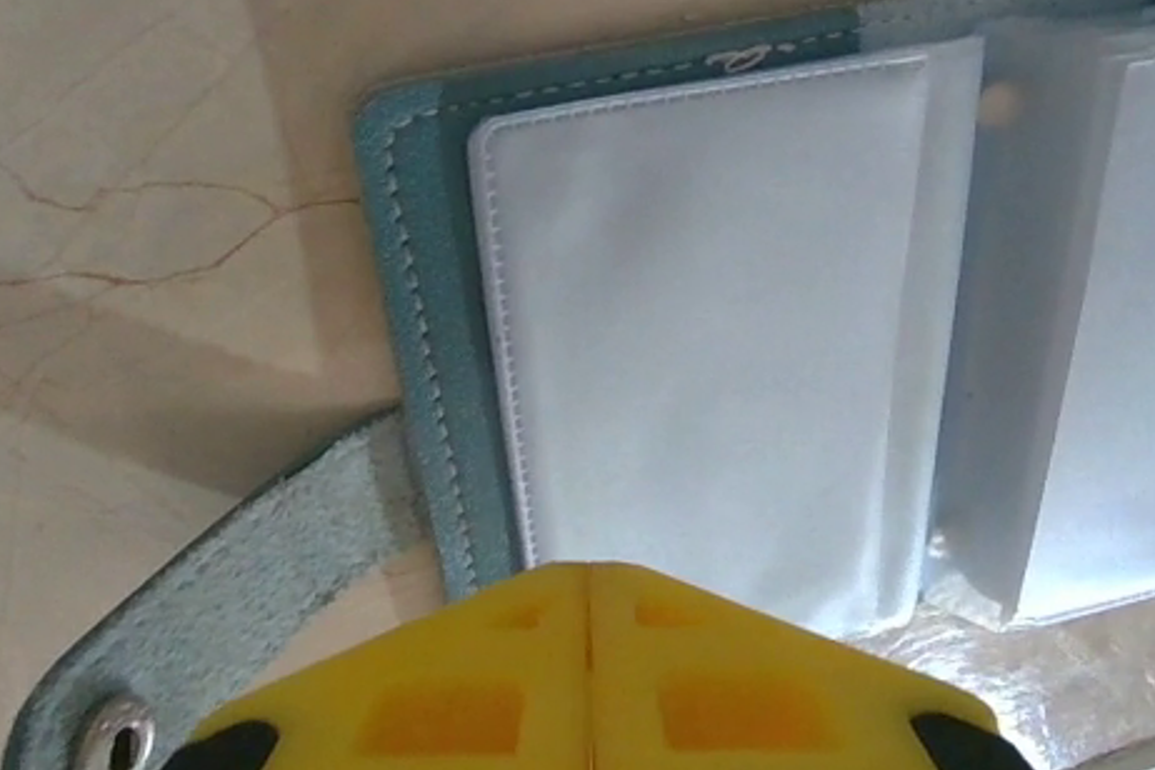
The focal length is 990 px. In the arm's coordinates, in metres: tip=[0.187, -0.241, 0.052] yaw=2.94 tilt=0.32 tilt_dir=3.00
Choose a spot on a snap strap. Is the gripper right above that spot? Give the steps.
Snap strap: pixel (196, 641)
Where the gripper would land: (510, 442)
Offset right in the image ≈ -0.037 m
Offset up in the image ≈ -0.012 m
Image right, in the arm's axes = (cos(yaw), sin(yaw)) = (cos(2.94), sin(2.94)) = (-0.980, 0.200)
Image up, in the arm's axes = (-sin(yaw), cos(yaw)) = (-0.200, -0.980)
Move = offset right × image right + offset up × image up = -0.037 × (-0.980, 0.200) + (-0.012) × (-0.200, -0.980) = (0.039, 0.004) m
New position = tip + move = (0.187, -0.241) + (0.039, 0.004) = (0.226, -0.237) m
Length of the move = √(0.039² + 0.004²) = 0.039 m
Lined up (within 0.02 m)? 0.039 ≥ 0.02, so no
